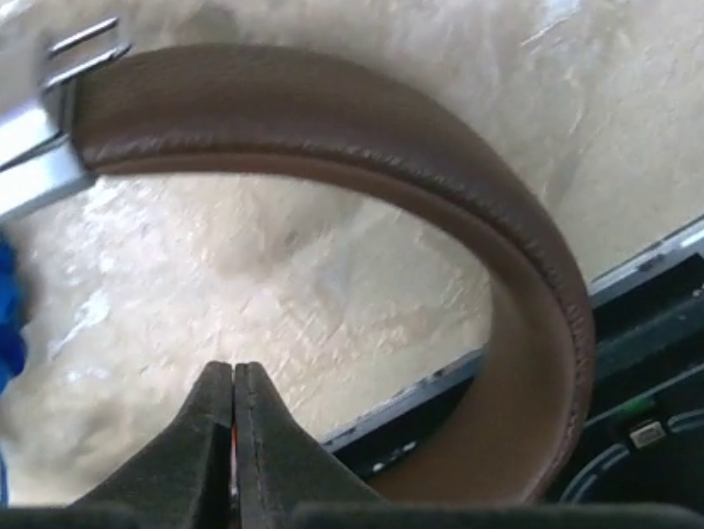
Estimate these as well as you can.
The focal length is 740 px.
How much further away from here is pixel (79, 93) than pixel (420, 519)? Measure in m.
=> 0.067 m
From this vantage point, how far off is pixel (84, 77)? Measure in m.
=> 0.104 m
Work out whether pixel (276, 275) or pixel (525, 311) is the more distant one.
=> pixel (276, 275)
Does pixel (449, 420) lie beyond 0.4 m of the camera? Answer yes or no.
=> no
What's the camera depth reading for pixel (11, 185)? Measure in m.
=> 0.096 m
